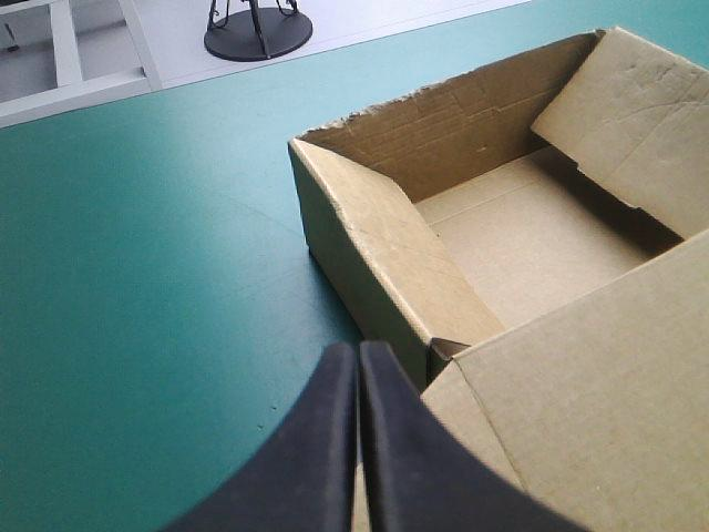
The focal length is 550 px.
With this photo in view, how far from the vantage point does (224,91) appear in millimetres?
599

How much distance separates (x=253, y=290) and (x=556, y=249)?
0.22m

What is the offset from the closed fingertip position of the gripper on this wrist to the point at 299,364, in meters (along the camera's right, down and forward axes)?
(-0.034, 0.047, 0.225)

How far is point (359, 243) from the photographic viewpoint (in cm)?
29.1

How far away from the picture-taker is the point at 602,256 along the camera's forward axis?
1.275ft

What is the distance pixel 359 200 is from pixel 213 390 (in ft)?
0.48

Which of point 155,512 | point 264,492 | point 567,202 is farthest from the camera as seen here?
point 567,202

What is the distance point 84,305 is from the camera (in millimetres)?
394

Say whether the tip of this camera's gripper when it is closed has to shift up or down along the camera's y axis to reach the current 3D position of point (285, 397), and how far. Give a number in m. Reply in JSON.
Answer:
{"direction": "down", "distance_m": 0.063}

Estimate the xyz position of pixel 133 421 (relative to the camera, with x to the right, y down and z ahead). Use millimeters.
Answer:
(-128, 108, 325)

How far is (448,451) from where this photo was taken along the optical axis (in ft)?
0.25

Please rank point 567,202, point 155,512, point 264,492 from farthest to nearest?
point 567,202, point 155,512, point 264,492

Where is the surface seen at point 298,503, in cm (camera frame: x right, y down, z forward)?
(-0.6, 3.1, 6.4)

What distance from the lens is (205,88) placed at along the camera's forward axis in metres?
0.61

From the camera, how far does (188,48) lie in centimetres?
286.4

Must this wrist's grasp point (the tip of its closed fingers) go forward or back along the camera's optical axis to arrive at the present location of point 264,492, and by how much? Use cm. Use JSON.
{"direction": "back", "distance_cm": 5.3}

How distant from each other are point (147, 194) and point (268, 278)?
0.16 m

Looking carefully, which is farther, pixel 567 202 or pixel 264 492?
pixel 567 202

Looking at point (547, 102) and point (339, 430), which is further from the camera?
point (547, 102)

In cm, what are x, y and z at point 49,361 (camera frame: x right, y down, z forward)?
(-19.6, 8.0, 36.1)

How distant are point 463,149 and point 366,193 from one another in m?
0.12

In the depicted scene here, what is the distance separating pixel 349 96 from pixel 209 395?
1.148 feet

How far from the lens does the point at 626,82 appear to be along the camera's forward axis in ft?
1.27

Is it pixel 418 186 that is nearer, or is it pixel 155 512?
pixel 155 512

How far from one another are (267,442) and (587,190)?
416mm

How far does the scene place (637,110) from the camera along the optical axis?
0.38 metres

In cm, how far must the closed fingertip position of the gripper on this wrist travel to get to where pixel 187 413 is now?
24.0
